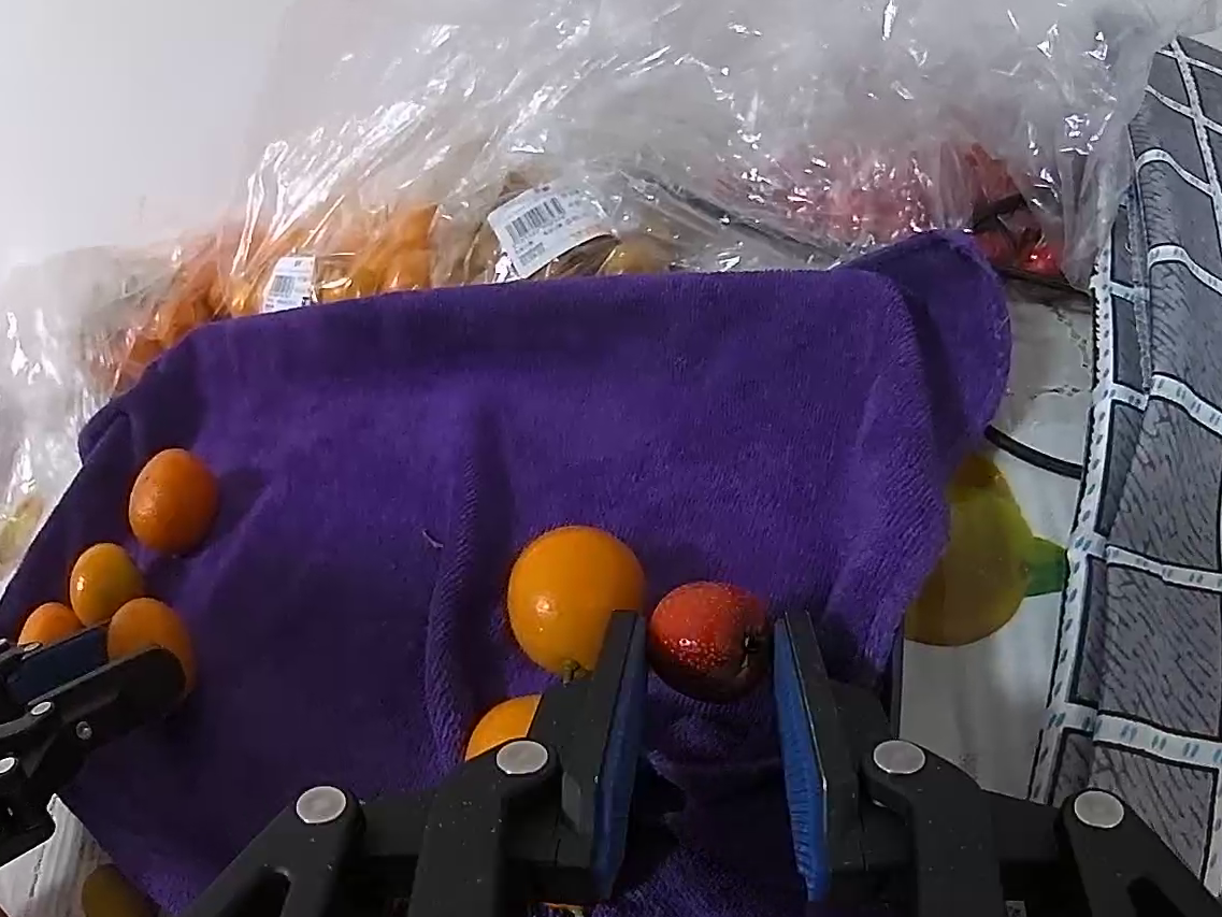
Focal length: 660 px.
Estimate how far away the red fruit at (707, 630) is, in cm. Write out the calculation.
True size ~ 2.2 cm
Opposite edges: (707, 582), (707, 700)
Size in pixels = 700 - 582 = 118 px
Depth = focal length * true size / size in pixels = 660 * 2.2 / 118 = 12.3 cm
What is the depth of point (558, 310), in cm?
20.8
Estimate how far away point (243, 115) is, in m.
0.320
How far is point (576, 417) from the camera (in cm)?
20.7
